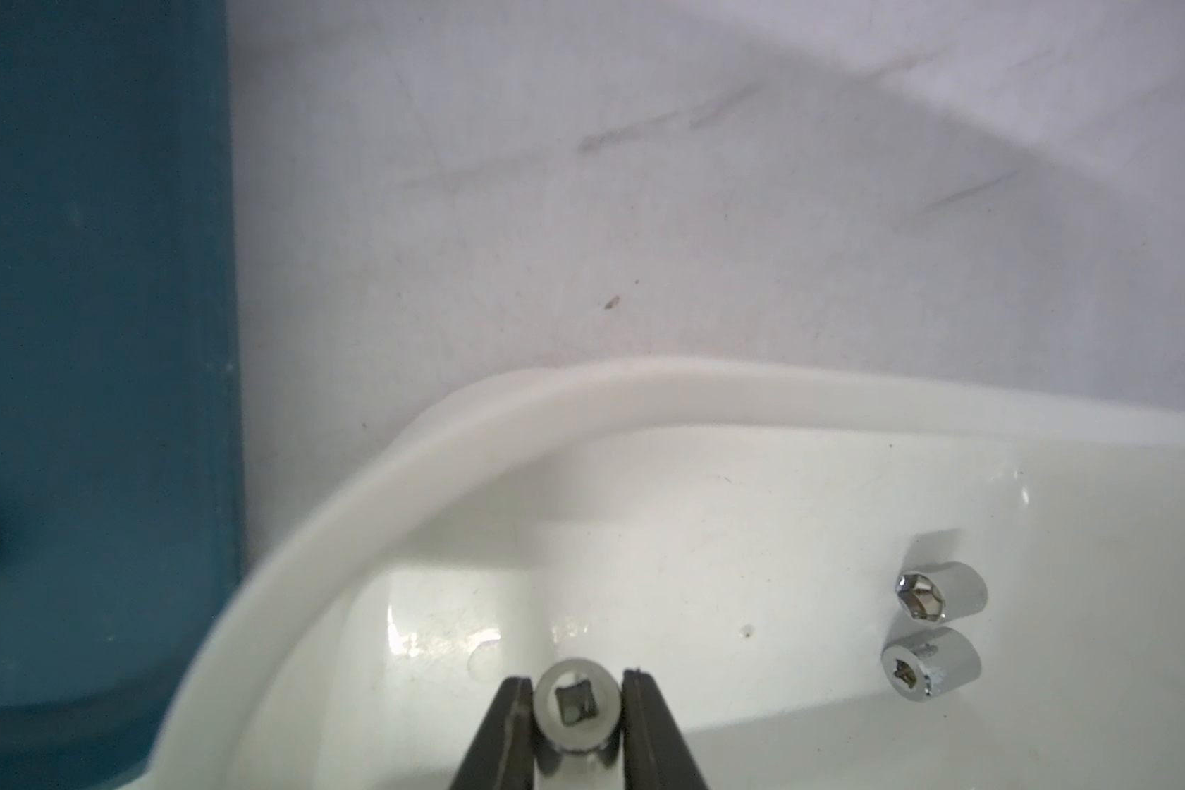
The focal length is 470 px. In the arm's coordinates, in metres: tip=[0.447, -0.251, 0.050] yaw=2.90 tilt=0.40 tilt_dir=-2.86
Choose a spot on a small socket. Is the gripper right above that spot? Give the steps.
Small socket: at (930, 662)
Where the gripper would land: (560, 691)
Offset right in the image ≈ 0.132 m
Offset up in the image ≈ -0.039 m (measured parallel to the ground, though from here the point appears above the landing spot)
Image right, in the arm's axes = (cos(yaw), sin(yaw)) = (cos(2.90), sin(2.90)) = (-0.971, 0.239)
Image up, in the arm's axes = (-sin(yaw), cos(yaw)) = (-0.239, -0.971)
Move = offset right × image right + offset up × image up = 0.132 × (-0.971, 0.239) + (-0.039) × (-0.239, -0.971) = (-0.119, 0.069) m
New position = tip + move = (0.447, -0.251) + (-0.119, 0.069) = (0.328, -0.182) m
Distance to move = √((-0.119)² + 0.069²) = 0.138 m
Lined up (within 0.02 m)? 0.138 ≥ 0.02, so no
